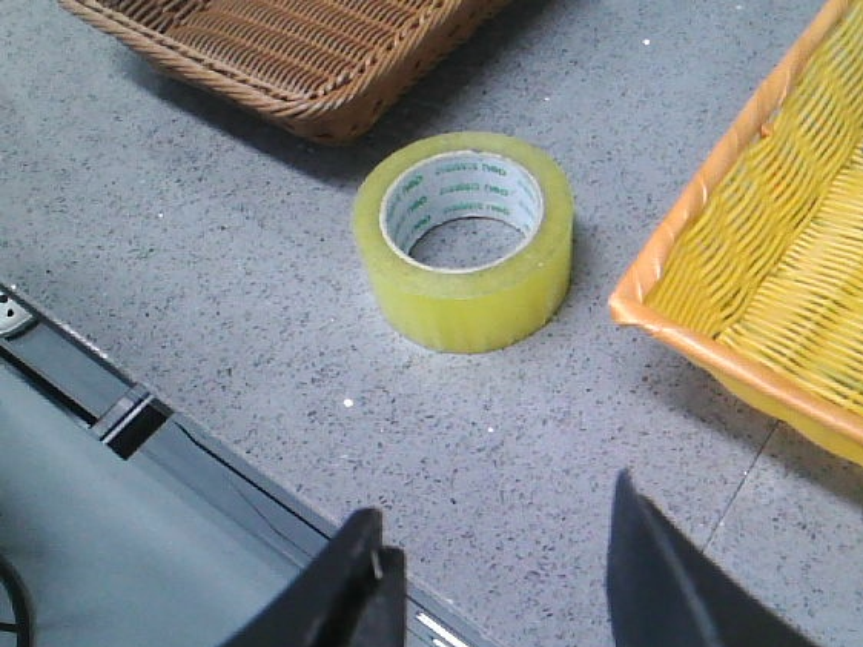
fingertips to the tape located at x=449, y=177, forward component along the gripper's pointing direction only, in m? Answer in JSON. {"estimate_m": 0.318}
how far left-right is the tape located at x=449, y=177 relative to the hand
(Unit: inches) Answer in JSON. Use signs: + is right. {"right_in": -1.0}
